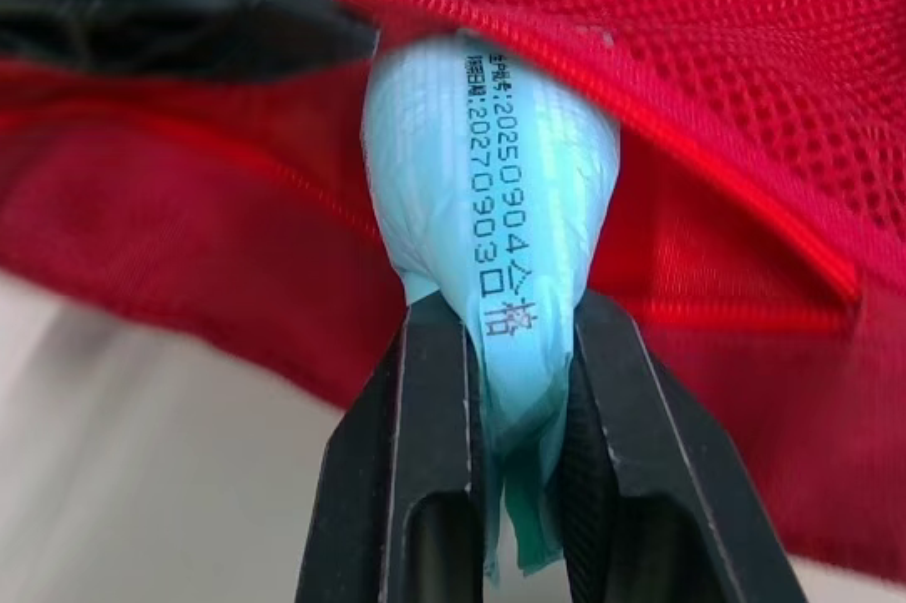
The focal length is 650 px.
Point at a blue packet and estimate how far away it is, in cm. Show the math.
Position in the image: (495, 134)
Edge pixels: (475, 39), (555, 559)
Apparent size = sqrt((555 - 475)**2 + (559 - 39)**2) = 526 px
Real size ~ 6.8 cm
Distance from the camera = focal length * real size / apparent size = 650 * 6.8 / 526 = 8.4 cm
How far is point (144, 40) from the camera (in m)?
0.096
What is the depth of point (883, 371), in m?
0.091
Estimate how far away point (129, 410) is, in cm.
12.1
